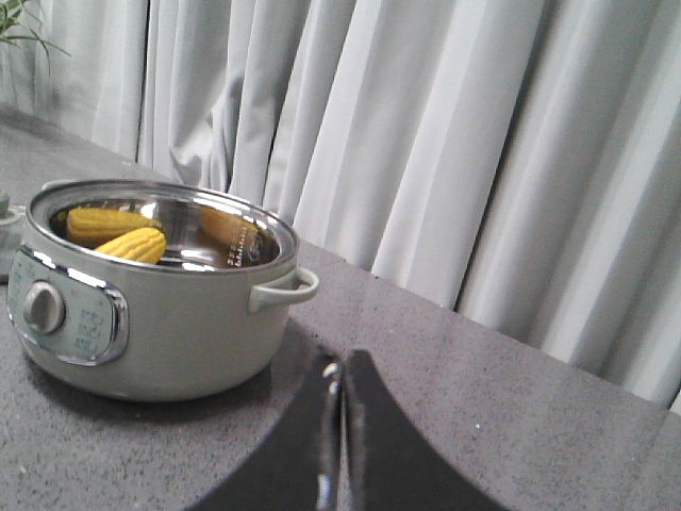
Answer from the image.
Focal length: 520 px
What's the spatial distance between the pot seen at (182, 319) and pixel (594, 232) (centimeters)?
54 cm
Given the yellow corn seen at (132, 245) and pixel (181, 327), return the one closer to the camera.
pixel (181, 327)
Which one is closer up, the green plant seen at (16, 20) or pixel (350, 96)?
pixel (350, 96)
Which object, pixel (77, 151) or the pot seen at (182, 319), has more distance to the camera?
pixel (77, 151)
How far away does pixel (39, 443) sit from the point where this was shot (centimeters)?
38 cm
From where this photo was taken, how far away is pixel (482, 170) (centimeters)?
74 cm
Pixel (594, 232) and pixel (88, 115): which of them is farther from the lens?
pixel (88, 115)
